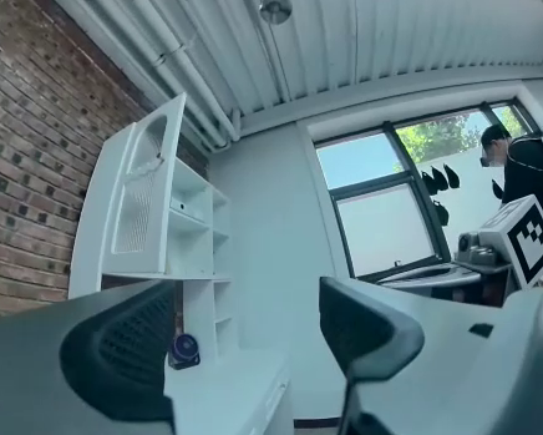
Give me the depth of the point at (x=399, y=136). Maybe 1.87 m.
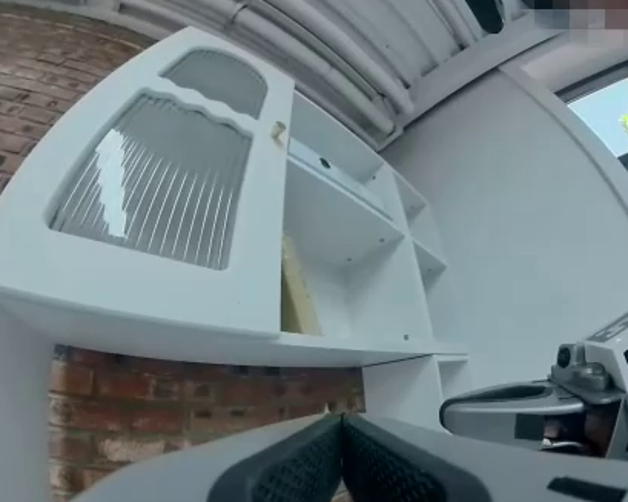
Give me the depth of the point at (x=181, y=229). Maybe 0.24 m.
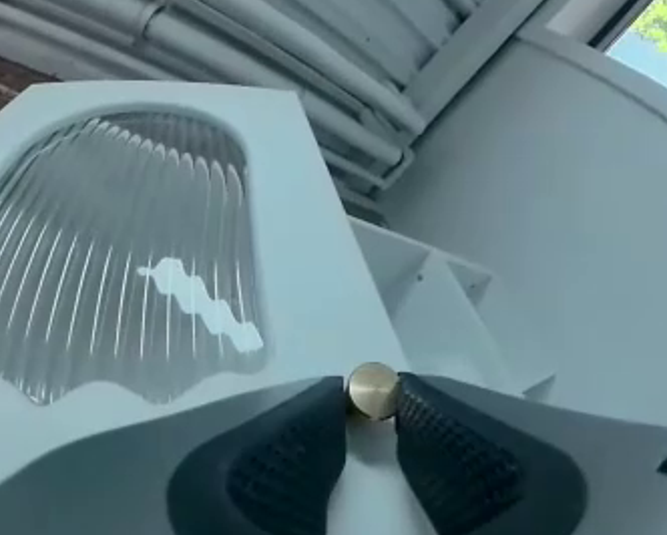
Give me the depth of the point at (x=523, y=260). Maybe 0.93 m.
